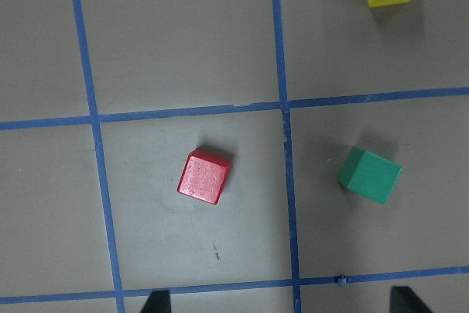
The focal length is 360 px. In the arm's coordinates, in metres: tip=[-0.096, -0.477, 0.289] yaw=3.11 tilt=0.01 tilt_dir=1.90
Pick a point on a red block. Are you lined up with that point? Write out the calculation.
Red block: at (205, 173)
Going straight down, the gripper lands at: (259, 182)
Offset right in the image: about -0.063 m
Offset up in the image: about 0.020 m
Image right, in the arm's axes = (cos(yaw), sin(yaw)) = (cos(3.11), sin(3.11)) = (-1.000, 0.032)
Image up, in the arm's axes = (-sin(yaw), cos(yaw)) = (-0.032, -1.000)
Move = offset right * image right + offset up * image up = -0.063 * (-1.000, 0.032) + 0.020 * (-0.032, -1.000) = (0.062, -0.022) m
Target = tip + move = (-0.096, -0.477) + (0.062, -0.022) = (-0.034, -0.499) m
Distance to move = sqrt(0.062^2 + (-0.022)^2) = 0.066 m
Lined up (within 0.02 m)? 0.066 >= 0.02, so no
